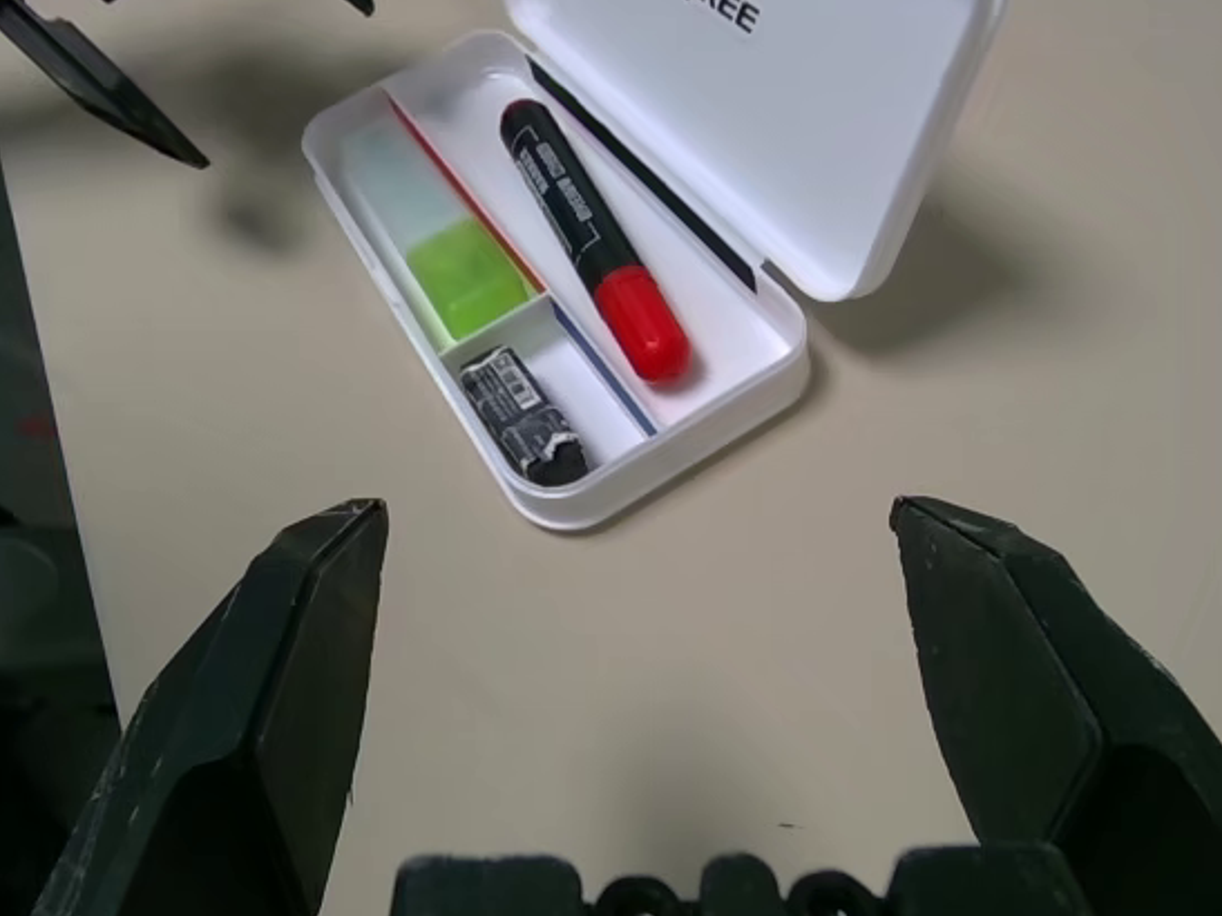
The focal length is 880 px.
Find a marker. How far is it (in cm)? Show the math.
Location: (626, 296)
Opposite edges: (571, 254), (619, 226)
Size in the image = √((619 - 571)² + (254 - 226)²) = 56 px
Physical size ≈ 1.6 cm
Depth = focal length × physical size / size in the image = 880 × 1.6 / 56 = 25.1 cm
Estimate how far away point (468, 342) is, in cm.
24.0
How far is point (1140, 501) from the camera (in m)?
0.189
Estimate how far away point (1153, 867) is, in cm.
7.4
